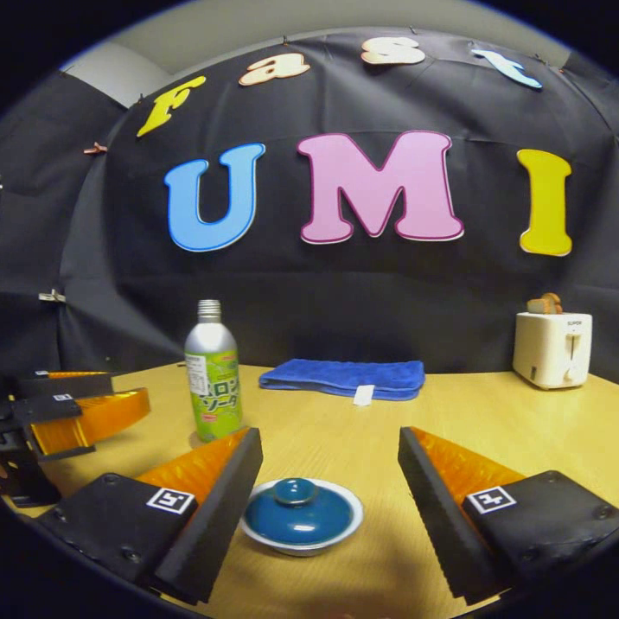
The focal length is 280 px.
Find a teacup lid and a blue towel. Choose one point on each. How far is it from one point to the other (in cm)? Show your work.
Teacup lid: pixel (299, 513), depth ≈ 11.3 cm
Blue towel: pixel (334, 378), depth ≈ 62.9 cm
Difference in the image plane ≈ 5.1 cm
Depth difference = 62.9 - 11.3 = 51.6 cm
Straight-line distance = √(difference in the image plane² + depth difference²) = √(5.1² + 51.6²) = 51.9 cm
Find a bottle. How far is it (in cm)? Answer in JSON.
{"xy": [211, 343], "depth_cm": 27.9}
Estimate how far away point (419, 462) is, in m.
0.104
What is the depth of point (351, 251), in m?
0.648
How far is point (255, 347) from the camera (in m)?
0.775
